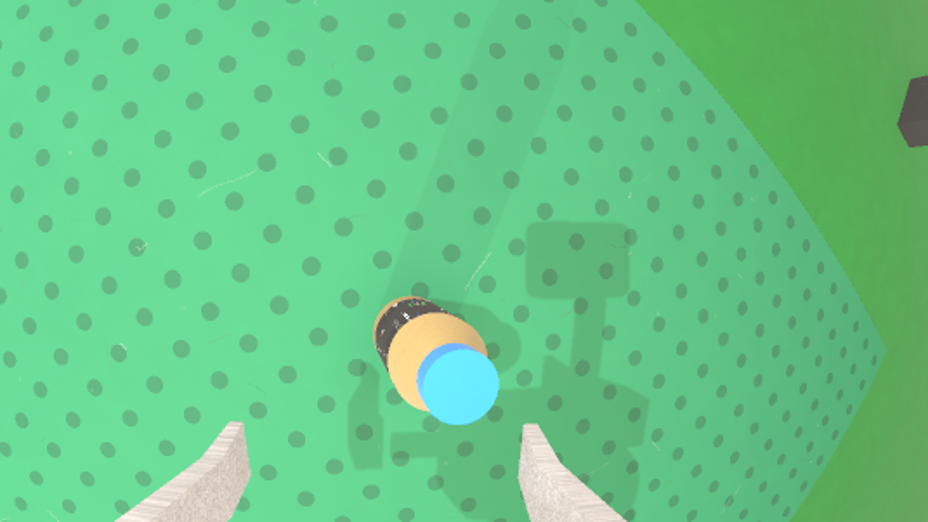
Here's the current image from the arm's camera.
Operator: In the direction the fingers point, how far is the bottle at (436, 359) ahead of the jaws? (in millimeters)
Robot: That'd be 38 mm.
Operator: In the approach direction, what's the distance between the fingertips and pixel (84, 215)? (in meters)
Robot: Roughly 0.136 m ahead of the tips.
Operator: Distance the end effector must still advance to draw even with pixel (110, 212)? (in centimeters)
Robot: 13.9 cm ahead.
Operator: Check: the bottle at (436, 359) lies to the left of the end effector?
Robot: Nope
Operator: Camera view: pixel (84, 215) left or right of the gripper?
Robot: The answer is left.
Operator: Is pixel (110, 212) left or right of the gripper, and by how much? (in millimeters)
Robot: Something like 171 mm left.
